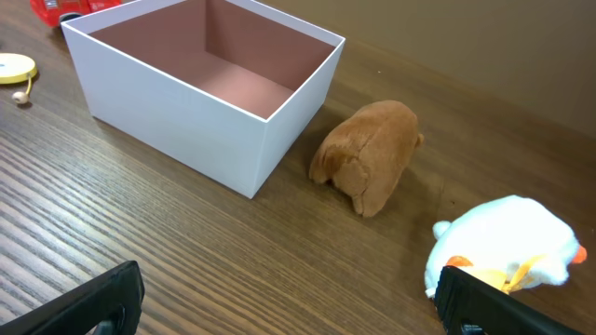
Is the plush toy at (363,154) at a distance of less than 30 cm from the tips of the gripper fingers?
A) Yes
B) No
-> A)
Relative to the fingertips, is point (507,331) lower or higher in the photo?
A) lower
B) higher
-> A)
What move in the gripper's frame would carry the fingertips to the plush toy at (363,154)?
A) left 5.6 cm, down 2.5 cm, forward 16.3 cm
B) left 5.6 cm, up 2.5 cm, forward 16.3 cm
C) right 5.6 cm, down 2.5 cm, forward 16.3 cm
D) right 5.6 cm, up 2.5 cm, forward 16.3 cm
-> C)
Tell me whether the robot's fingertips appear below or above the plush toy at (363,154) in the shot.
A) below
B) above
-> A)
